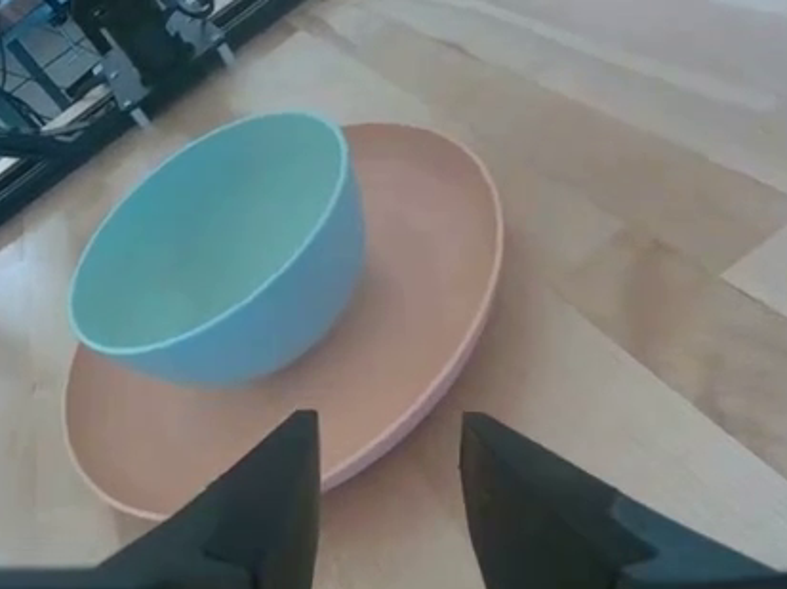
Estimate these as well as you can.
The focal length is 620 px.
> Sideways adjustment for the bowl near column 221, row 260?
0.078 m left
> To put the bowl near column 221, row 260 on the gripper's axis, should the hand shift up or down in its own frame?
down
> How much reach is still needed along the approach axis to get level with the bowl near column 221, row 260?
0.244 m
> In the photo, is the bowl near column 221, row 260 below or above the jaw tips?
above
